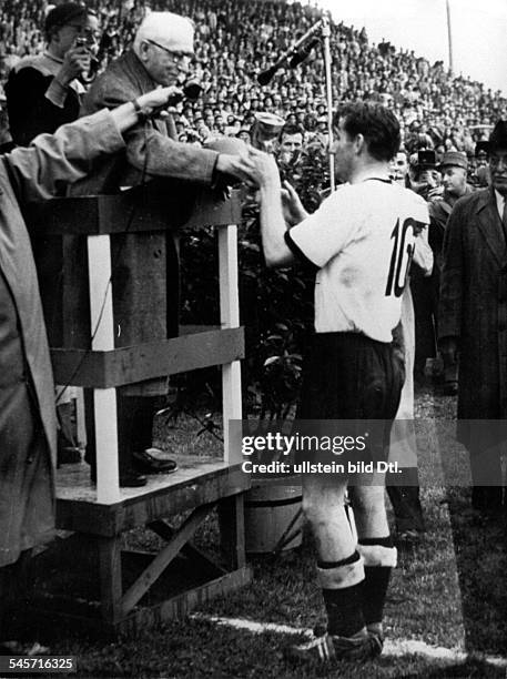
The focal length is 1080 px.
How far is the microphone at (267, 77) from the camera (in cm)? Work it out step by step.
Edge pixels: (277, 66), (259, 85)
True size across the line of sight ≈ 10.8 cm
Size in the image = √((277 − 259)² + (85 − 66)²) = 26 px
Depth = focal length × true size / size in the image = 1080 × 10.8 / 26 = 448.6 cm
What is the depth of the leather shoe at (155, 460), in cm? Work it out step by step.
Edge pixels: (133, 463), (176, 461)
True size across the line of sight ≈ 17.1 cm
Size in the image = √((176 − 133)² + (463 − 461)²) = 43 px
Depth = focal length × true size / size in the image = 1080 × 17.1 / 43 = 429.5 cm
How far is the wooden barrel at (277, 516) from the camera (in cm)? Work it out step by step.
Edge pixels: (273, 478), (273, 554)
True size across the line of sight ≈ 34.3 cm
Size in the image = 554 − 478 = 76 px
Depth = focal length × true size / size in the image = 1080 × 34.3 / 76 = 487.4 cm
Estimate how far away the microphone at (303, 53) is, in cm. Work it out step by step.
Edge pixels: (288, 64), (318, 42)
True size across the line of sight ≈ 15.5 cm
Size in the image = √((318 − 288)² + (64 − 42)²) = 37 px
Depth = focal length × true size / size in the image = 1080 × 15.5 / 37 = 452.4 cm
